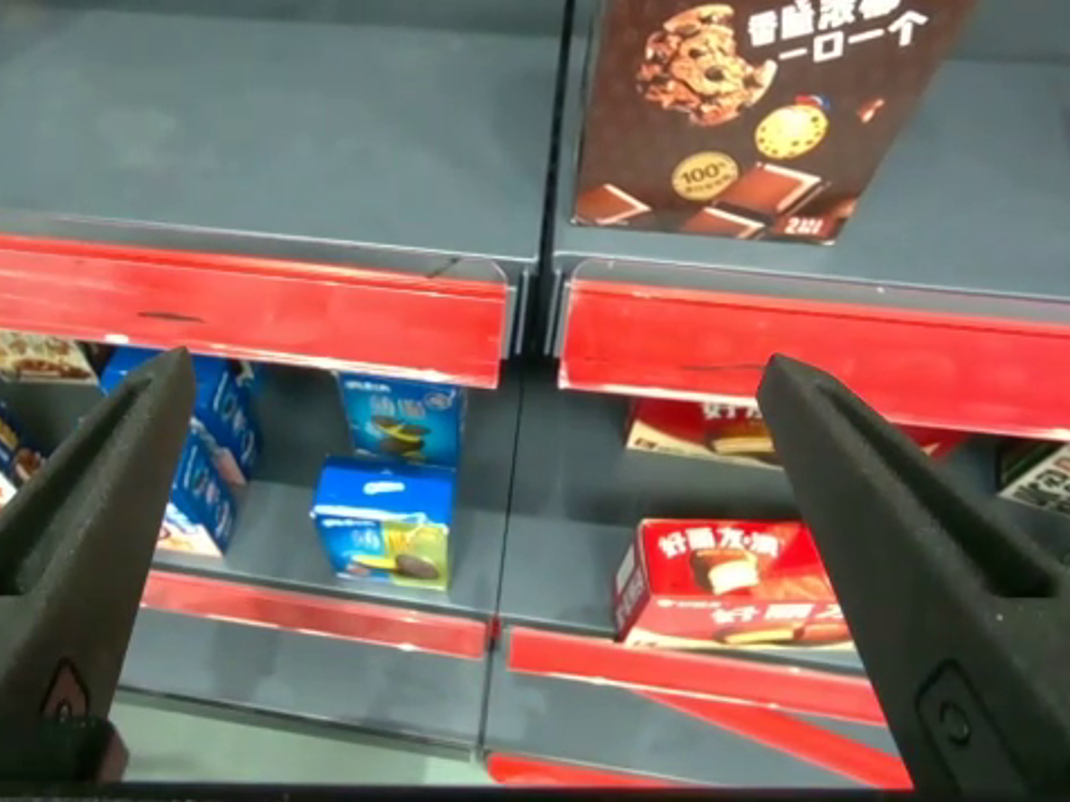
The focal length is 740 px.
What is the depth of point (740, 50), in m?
0.20
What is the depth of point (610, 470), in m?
0.66
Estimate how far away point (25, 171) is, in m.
0.30
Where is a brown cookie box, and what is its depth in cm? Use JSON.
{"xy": [862, 64], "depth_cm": 19.9}
